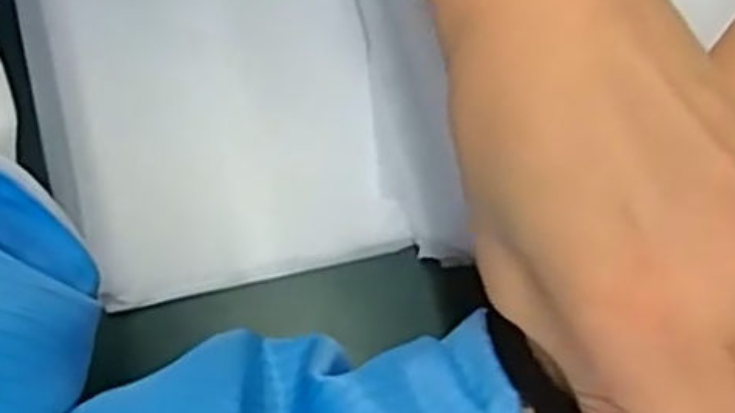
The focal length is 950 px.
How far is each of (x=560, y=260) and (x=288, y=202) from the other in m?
0.188

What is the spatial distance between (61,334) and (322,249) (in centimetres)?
12.3

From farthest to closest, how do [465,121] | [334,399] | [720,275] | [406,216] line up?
[406,216]
[334,399]
[465,121]
[720,275]

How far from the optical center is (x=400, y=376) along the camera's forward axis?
0.865 ft

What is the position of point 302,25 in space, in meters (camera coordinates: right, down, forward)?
(-0.026, -0.071, 0.382)

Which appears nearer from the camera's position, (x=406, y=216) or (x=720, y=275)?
(x=720, y=275)

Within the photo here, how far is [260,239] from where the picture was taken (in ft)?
1.183

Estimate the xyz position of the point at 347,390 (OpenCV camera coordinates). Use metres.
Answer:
(-0.006, 0.051, 0.263)

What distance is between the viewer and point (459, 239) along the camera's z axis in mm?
348

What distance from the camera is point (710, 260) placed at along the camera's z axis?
0.575ft

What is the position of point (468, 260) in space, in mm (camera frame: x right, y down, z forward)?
(38, 20, 357)

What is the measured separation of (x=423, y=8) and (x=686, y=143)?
0.186 m

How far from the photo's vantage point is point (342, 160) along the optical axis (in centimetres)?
36.4

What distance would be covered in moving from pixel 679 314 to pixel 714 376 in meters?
0.014

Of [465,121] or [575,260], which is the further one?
[465,121]

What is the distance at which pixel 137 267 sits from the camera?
355 millimetres

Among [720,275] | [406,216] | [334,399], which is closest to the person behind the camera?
[720,275]

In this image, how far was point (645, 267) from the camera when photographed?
17.8 cm

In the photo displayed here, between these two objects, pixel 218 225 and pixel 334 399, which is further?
pixel 218 225

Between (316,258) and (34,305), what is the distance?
0.428 ft

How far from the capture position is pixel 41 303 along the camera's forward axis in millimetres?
252

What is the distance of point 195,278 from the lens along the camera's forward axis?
0.356 metres

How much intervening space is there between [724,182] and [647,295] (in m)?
0.027
